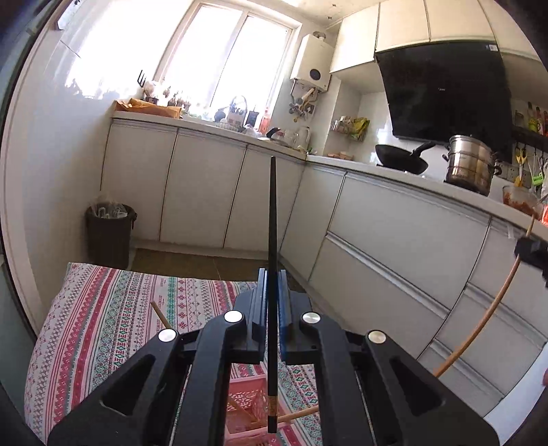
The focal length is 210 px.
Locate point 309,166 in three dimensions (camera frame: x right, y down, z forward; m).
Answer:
(0.222, -0.363, 1.269)

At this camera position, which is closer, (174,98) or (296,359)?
(296,359)

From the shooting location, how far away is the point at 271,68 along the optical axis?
5.195ft

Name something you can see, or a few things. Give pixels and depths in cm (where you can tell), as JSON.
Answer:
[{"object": "black chopstick", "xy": [272, 213]}, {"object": "black wok", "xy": [402, 160], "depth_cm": 87.6}, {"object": "steel pot", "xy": [471, 165]}, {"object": "dark waste bin", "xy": [109, 233], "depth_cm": 74.4}]

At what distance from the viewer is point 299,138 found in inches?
67.04

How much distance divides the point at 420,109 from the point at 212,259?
1.613 metres

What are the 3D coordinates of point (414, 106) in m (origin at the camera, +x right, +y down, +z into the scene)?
(0.876, -0.735, 0.940)

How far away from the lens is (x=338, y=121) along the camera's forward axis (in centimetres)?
149.2

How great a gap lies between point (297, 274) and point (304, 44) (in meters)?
1.934

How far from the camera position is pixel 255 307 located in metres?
0.087

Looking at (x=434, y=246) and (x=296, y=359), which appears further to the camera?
(x=434, y=246)

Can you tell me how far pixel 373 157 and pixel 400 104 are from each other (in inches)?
19.75

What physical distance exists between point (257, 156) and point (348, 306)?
932mm

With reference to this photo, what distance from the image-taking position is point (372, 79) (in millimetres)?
1211

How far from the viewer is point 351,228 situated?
0.923m

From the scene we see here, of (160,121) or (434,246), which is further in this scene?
(160,121)

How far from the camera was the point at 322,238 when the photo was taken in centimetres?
109.5

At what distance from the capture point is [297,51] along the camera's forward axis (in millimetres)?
1484
